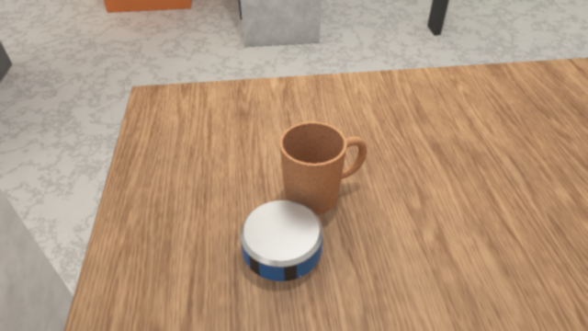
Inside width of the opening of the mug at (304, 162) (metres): 0.07 m
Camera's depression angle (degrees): 44°
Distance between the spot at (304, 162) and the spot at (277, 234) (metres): 0.12 m
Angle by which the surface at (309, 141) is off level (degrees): 88°
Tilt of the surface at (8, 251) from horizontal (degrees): 90°
